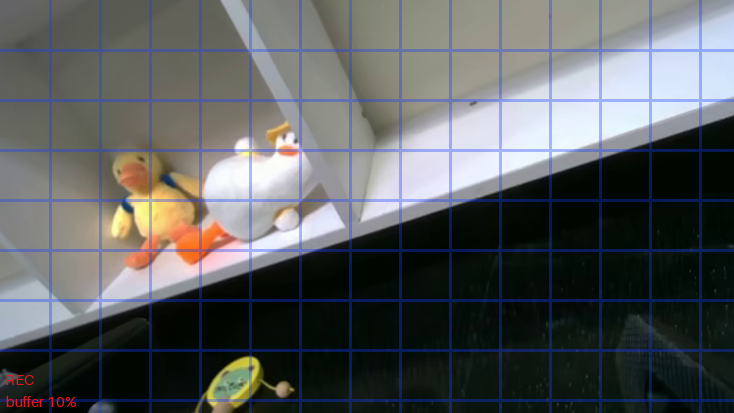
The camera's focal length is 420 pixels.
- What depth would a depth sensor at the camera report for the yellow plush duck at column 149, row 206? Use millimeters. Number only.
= 456
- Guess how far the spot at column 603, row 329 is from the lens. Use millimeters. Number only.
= 263
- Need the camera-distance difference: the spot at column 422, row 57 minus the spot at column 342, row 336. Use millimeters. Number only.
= 89
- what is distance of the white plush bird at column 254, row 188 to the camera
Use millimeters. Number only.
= 347
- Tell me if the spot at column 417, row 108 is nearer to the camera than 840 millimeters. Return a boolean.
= True
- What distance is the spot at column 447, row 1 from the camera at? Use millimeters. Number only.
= 417
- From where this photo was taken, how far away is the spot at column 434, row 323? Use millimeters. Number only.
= 324
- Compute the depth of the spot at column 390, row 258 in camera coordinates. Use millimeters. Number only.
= 423
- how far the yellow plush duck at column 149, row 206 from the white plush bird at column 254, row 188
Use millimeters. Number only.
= 185
